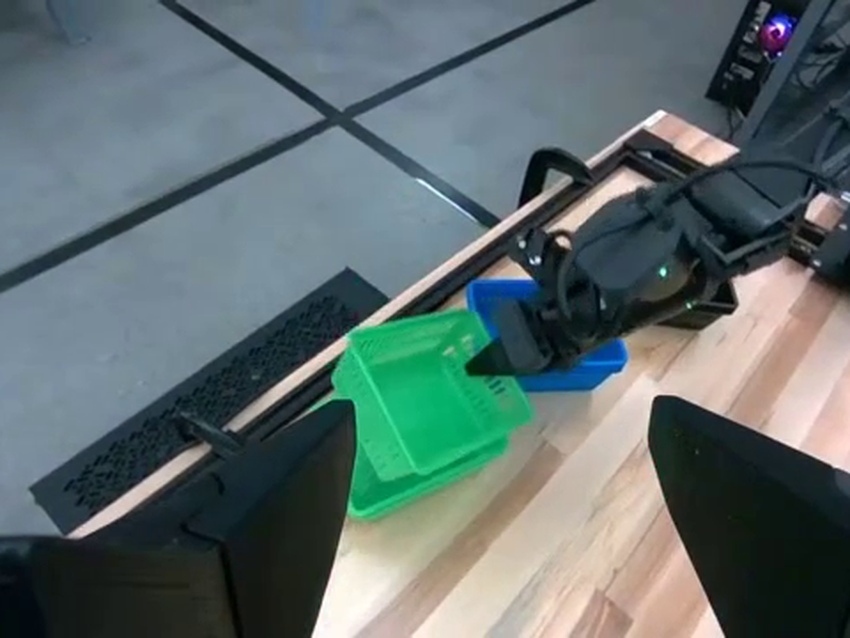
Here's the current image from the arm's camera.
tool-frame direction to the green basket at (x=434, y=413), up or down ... Down.
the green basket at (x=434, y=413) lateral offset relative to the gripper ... 2.6 centimetres left.
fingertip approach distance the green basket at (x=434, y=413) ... 38.4 centimetres.
